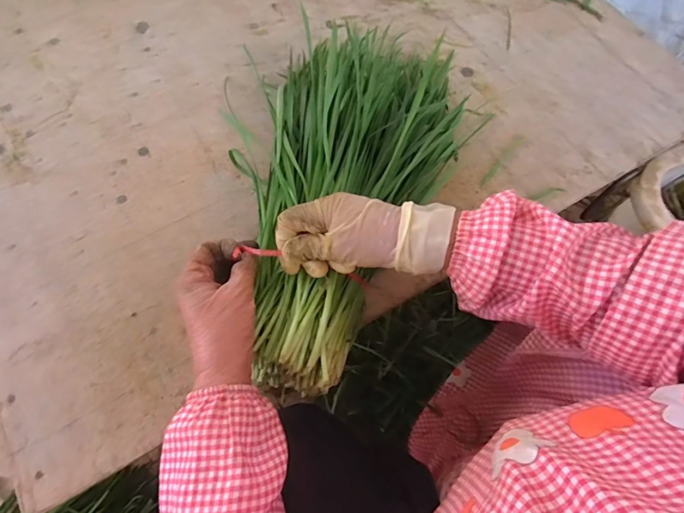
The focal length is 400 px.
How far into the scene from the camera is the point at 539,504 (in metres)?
0.21

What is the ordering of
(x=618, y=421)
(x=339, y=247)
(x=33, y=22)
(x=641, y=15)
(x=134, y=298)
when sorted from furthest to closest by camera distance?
1. (x=641, y=15)
2. (x=33, y=22)
3. (x=134, y=298)
4. (x=339, y=247)
5. (x=618, y=421)

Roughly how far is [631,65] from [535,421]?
1.725 feet

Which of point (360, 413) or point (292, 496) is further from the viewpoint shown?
point (360, 413)

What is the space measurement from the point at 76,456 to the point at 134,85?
1.469 feet

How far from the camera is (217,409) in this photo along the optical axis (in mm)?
274

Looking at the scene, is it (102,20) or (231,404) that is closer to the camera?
(231,404)

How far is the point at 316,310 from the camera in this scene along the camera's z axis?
1.144 ft

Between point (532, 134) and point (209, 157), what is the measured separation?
1.317ft

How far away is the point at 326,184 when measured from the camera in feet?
1.30

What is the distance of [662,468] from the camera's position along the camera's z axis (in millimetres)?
215

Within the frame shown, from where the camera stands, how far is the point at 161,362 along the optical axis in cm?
40.0

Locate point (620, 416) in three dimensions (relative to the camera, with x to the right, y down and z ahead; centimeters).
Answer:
(16.6, 9.6, 25.6)

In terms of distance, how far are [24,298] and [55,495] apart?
0.20 m

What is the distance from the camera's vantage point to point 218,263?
1.149 ft

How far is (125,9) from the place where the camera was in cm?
57.2

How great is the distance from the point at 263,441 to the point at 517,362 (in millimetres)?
300

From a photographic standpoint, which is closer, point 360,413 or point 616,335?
point 616,335

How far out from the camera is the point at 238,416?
0.28 metres

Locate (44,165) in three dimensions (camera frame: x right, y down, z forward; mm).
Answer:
(-366, -111, 468)

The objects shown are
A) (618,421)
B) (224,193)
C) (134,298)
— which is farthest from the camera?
(224,193)

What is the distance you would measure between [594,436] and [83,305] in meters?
0.46

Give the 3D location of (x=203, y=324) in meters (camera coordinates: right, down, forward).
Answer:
(-0.108, 0.053, 0.306)
